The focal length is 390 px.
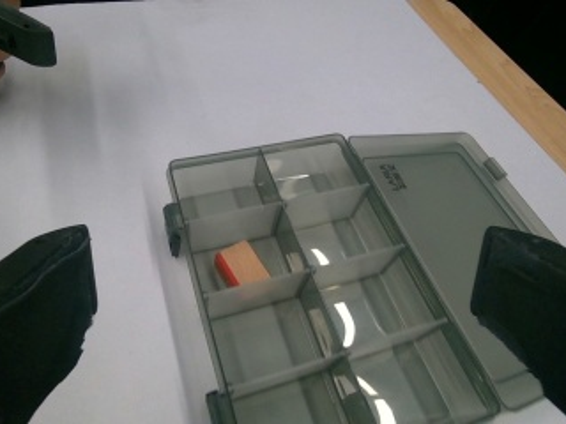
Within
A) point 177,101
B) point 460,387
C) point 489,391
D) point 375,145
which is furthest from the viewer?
point 177,101

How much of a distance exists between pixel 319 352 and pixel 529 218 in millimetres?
205

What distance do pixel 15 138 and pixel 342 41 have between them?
0.34 metres

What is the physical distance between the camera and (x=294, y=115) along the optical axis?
0.35 m

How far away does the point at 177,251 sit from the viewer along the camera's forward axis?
24.7 cm

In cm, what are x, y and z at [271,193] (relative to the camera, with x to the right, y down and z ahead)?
(-0.9, -1.3, 26.5)

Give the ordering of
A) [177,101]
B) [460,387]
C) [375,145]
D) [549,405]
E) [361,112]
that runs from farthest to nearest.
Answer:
[361,112], [177,101], [375,145], [549,405], [460,387]

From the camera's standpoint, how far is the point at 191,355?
22.5 cm

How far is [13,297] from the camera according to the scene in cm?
5.7

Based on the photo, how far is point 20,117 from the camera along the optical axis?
0.984 ft

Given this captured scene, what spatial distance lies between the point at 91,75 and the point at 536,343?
0.38m

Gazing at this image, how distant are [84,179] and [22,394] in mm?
251

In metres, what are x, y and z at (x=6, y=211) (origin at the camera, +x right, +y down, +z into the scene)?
(-0.195, -0.001, 0.253)

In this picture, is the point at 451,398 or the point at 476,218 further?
the point at 476,218

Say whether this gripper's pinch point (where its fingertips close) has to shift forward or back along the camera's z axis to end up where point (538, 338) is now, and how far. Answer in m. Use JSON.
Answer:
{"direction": "back", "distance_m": 0.036}

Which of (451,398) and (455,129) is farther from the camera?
(455,129)

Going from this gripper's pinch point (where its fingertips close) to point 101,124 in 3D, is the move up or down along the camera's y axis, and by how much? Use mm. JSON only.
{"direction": "up", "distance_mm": 80}

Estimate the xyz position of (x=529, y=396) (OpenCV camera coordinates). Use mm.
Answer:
(138, 105, 229)

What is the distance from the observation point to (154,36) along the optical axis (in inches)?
15.17

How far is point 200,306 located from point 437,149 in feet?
0.81

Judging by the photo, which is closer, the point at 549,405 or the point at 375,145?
the point at 549,405

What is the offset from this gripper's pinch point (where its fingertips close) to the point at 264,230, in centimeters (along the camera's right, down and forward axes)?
(-1.2, 0.6, 15.3)

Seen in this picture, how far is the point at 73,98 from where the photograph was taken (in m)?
0.32

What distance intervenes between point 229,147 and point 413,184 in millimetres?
151

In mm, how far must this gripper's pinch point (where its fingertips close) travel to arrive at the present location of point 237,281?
134

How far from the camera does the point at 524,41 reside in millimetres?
1220

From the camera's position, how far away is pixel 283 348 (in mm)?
236
